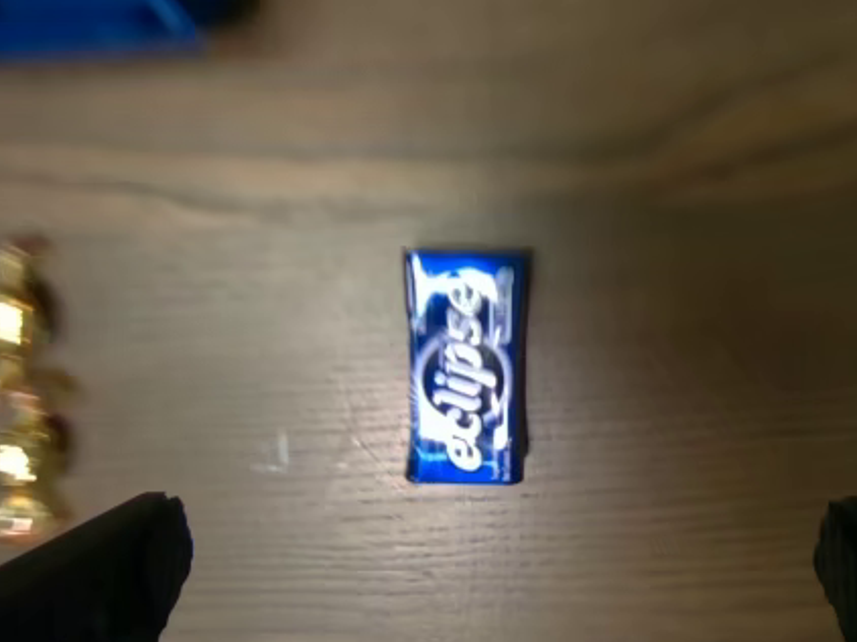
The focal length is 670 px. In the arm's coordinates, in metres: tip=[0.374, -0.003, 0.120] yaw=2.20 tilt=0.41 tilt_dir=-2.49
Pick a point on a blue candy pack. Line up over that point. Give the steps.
Blue candy pack: at (464, 391)
Spot straight below the gripper: (523, 357)
Offset right in the picture: about -0.018 m
Offset up in the picture: about -0.011 m
Picture right, in the arm's axes = (cos(yaw), sin(yaw)) = (cos(2.20), sin(2.20)) = (-0.589, 0.808)
Picture up, in the arm's axes = (-sin(yaw), cos(yaw)) = (-0.808, -0.589)
Move = offset right * picture right + offset up * picture up = -0.018 * (-0.589, 0.808) + (-0.011) * (-0.808, -0.589) = (0.019, -0.008) m
Target = tip + move = (0.374, -0.003) + (0.019, -0.008) = (0.393, -0.011) m
Length of the move = sqrt(0.019^2 + (-0.008)^2) = 0.021 m
Lined up already (within 0.02 m)? 0.021 >= 0.02, so no
